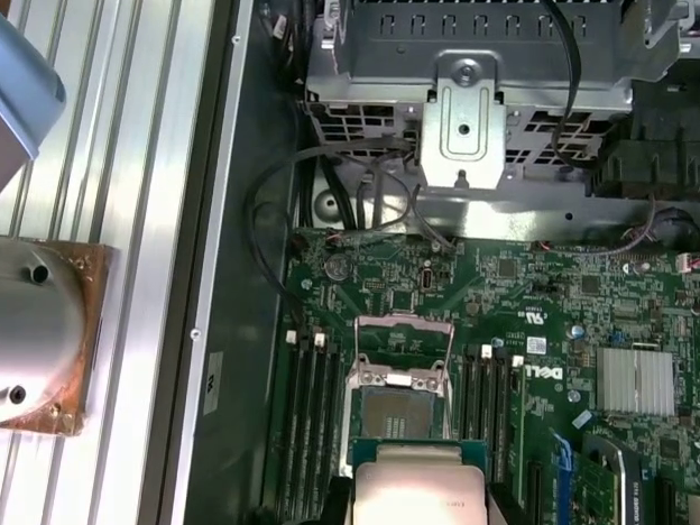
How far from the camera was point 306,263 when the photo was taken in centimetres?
32.9

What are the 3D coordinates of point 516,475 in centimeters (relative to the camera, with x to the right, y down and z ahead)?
(11.9, 15.2, 31.3)

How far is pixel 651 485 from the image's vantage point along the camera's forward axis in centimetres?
30.7

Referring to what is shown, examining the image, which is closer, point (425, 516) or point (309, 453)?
point (425, 516)

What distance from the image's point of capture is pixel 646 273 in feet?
1.059

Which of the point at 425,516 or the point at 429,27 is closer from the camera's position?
the point at 425,516

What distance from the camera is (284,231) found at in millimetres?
327

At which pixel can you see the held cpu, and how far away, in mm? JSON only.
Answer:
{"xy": [421, 489], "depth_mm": 143}

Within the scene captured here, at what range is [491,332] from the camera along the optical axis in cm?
32.2

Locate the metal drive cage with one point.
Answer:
(466, 84)

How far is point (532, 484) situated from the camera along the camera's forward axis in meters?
0.310

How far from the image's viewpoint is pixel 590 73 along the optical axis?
0.252m

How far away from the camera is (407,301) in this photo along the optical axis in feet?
1.067

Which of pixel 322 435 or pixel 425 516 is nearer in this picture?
pixel 425 516

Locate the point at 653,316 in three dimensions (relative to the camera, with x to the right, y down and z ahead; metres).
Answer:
(0.221, 0.040, 0.320)

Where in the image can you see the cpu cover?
(405, 377)

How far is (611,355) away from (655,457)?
0.079m

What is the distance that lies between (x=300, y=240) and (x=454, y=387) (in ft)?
0.508

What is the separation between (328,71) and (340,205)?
0.325 ft

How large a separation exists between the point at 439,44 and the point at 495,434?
0.262 meters
